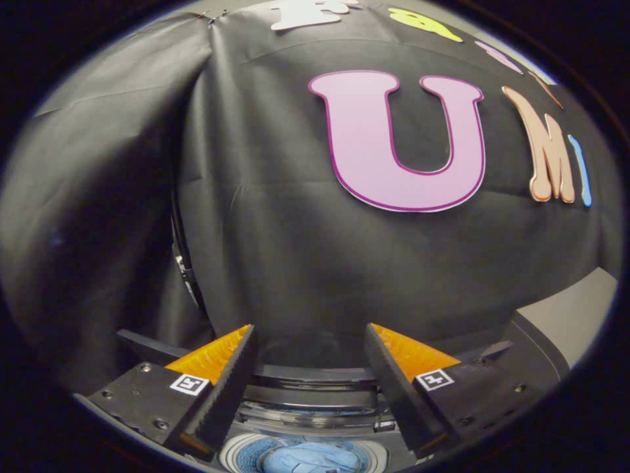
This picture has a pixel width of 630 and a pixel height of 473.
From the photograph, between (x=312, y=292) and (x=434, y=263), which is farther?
(x=312, y=292)

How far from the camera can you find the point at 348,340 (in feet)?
1.20

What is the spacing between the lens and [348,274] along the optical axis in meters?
0.35

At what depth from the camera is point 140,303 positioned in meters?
0.24

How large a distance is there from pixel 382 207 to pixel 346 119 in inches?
6.53

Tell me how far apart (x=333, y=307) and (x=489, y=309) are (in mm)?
335

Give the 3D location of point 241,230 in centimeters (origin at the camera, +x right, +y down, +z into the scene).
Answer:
(-12.2, -1.3, 34.5)

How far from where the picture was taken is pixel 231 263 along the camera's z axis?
34.1 centimetres

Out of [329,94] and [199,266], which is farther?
[199,266]

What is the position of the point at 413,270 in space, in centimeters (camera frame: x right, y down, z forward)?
(16.5, 6.3, 32.8)

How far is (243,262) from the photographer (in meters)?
0.35

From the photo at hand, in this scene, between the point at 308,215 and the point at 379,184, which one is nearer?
the point at 379,184

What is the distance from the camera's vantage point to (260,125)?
303 millimetres

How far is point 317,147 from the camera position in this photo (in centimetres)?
30.5

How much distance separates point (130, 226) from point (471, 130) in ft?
1.79

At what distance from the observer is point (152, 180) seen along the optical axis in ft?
0.83

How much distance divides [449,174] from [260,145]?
30.2cm
